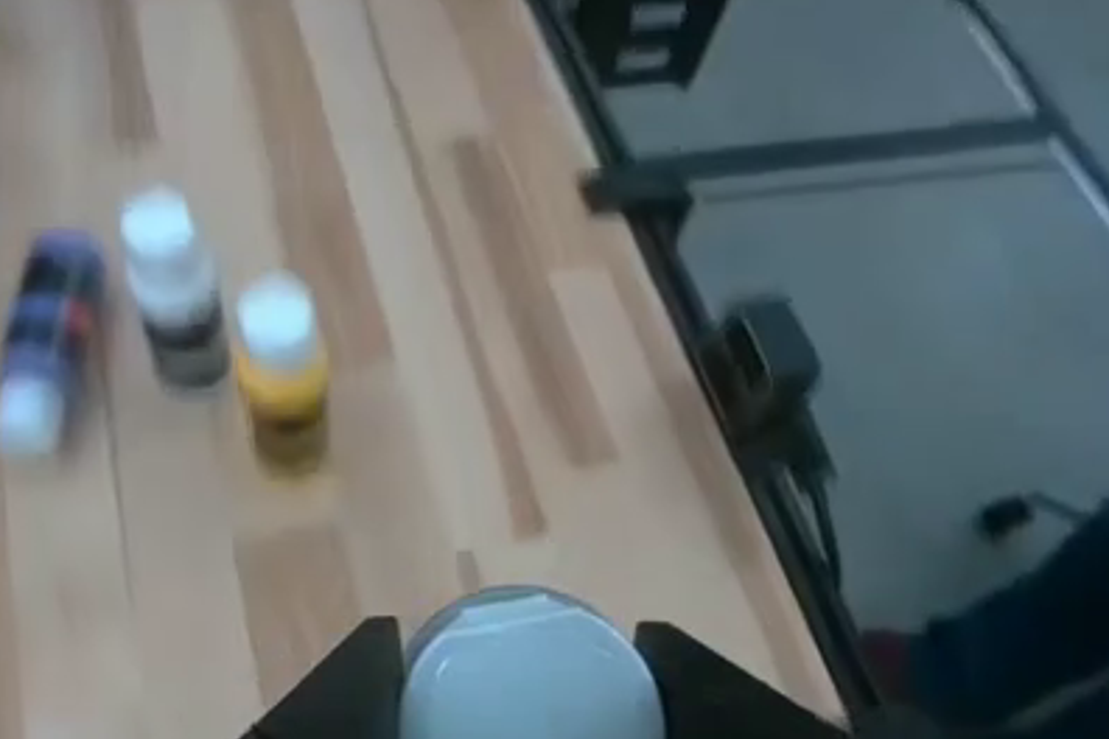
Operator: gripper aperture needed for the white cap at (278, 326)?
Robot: 1.0 inches
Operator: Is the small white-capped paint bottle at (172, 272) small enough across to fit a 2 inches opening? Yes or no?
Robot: yes
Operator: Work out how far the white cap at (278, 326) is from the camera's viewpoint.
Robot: 12.3 inches
